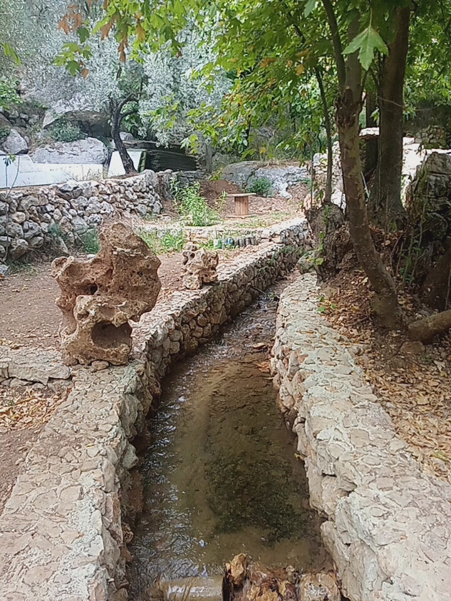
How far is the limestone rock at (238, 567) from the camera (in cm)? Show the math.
Endpoints: (239, 553), (236, 586)
Actual span ~ 17.3 cm
Apparent span = sqrt((239 - 236)**2 + (586 - 553)**2) = 33 px
Focal length ~ 440 px
Depth = focal length * actual span / apparent span = 440 * 17.3 / 33 = 230.7 cm
